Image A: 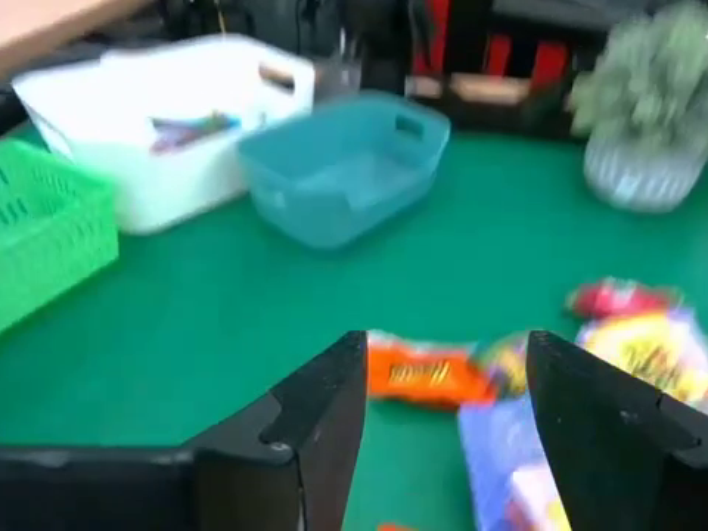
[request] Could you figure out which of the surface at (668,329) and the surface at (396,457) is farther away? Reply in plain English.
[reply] Looking at the surface at (668,329) and the surface at (396,457), the one further back is the surface at (668,329).
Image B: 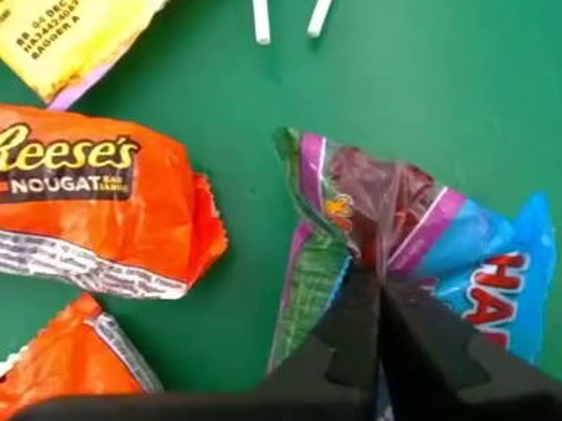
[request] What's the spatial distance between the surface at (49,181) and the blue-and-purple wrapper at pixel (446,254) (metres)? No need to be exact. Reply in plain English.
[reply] Measured point to point, the surface at (49,181) and the blue-and-purple wrapper at pixel (446,254) are 0.09 metres apart.
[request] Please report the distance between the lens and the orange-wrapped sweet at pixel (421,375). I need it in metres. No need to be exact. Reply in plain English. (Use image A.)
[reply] The depth of the orange-wrapped sweet at pixel (421,375) is 0.24 metres.
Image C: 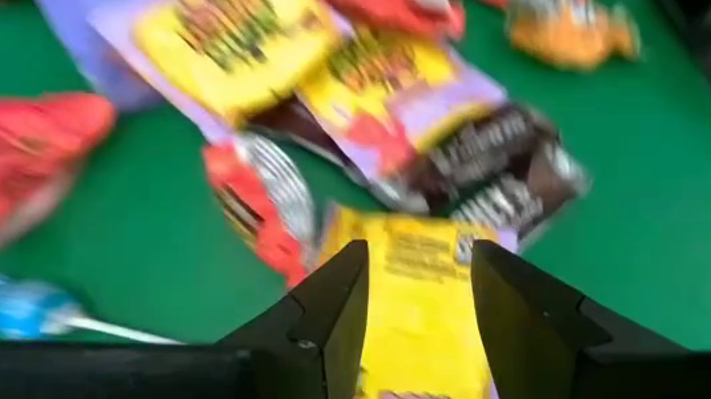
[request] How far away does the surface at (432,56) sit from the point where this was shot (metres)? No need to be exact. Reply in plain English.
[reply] From the look of it, the surface at (432,56) is 0.19 metres from the camera.
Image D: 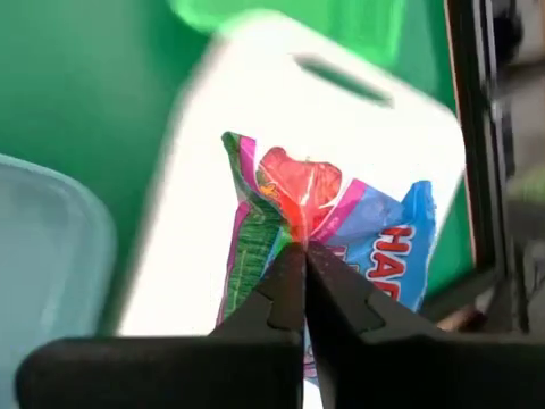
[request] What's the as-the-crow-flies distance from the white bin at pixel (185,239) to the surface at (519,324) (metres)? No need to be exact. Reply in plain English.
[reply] As the crow flies, the white bin at pixel (185,239) to the surface at (519,324) is 0.33 metres.
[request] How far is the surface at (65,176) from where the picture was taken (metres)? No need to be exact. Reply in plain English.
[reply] The surface at (65,176) appears at a camera distance of 0.18 metres.
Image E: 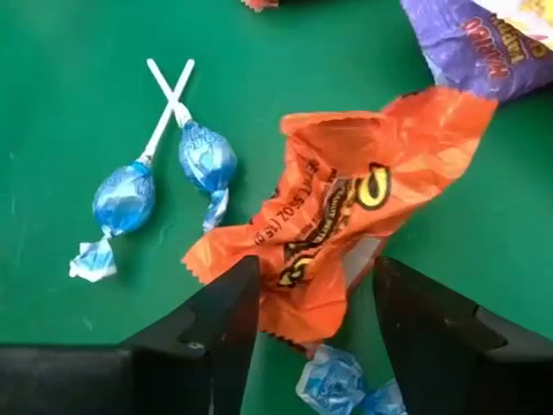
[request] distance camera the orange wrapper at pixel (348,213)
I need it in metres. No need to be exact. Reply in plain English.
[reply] The orange wrapper at pixel (348,213) sits 0.09 metres from the camera.
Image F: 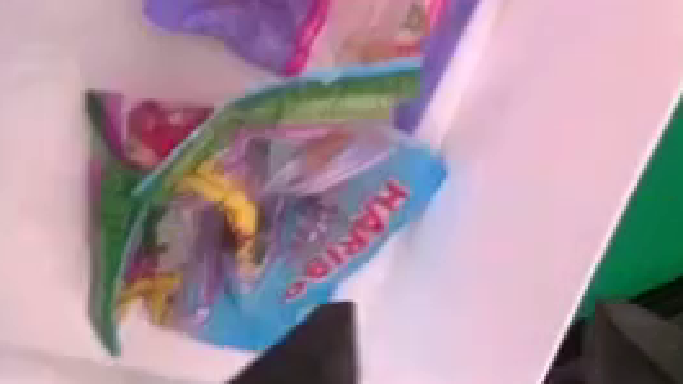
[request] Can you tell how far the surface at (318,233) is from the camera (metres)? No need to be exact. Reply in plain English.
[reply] From the viewpoint of this photo, the surface at (318,233) is 0.23 metres away.
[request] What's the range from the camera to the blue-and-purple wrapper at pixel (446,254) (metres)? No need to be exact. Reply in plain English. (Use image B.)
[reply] The estimated depth of the blue-and-purple wrapper at pixel (446,254) from the camera is 0.10 metres.
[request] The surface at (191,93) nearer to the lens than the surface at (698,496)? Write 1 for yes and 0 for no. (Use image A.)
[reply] 0
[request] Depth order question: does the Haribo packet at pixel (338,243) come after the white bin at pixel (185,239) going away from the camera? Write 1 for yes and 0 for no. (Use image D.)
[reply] 0
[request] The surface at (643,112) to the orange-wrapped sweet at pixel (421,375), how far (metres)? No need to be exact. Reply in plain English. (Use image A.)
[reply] The straight-line distance between the surface at (643,112) and the orange-wrapped sweet at pixel (421,375) is 0.26 metres.
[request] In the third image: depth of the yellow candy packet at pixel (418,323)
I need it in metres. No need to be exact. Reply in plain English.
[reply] In camera coordinates, the yellow candy packet at pixel (418,323) has a depth of 0.15 metres.
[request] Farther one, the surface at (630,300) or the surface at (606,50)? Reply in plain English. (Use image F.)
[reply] Ranking the surface at (630,300) and the surface at (606,50) by depth, the farther comes out as the surface at (630,300).
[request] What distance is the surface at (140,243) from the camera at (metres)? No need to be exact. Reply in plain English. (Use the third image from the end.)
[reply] The camera is separated from the surface at (140,243) by 0.20 metres.
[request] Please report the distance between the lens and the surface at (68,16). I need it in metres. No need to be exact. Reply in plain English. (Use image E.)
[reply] The surface at (68,16) is at a depth of 0.20 metres.
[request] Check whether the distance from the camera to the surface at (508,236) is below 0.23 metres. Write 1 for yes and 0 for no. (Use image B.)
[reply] 1
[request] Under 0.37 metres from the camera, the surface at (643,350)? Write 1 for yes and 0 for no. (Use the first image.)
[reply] 1
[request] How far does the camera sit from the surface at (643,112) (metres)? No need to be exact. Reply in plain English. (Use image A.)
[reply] From where the picture was taken, the surface at (643,112) is about 0.33 metres away.
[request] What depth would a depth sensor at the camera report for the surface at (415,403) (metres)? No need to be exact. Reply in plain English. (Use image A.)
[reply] Seen from the camera, the surface at (415,403) lies at a depth of 0.25 metres.
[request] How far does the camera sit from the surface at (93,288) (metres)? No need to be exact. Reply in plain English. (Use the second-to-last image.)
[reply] Seen from the camera, the surface at (93,288) lies at a depth of 0.13 metres.
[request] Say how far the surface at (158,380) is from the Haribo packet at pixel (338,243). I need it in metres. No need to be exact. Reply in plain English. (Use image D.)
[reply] Between the surface at (158,380) and the Haribo packet at pixel (338,243), the distance is 0.08 metres.
